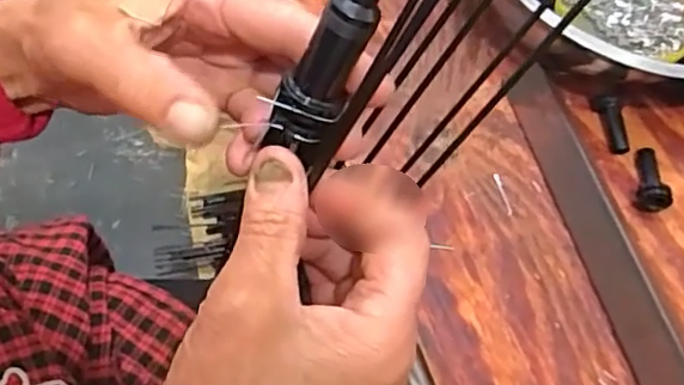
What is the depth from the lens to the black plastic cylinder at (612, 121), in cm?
43.4
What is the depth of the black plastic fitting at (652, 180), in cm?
40.5
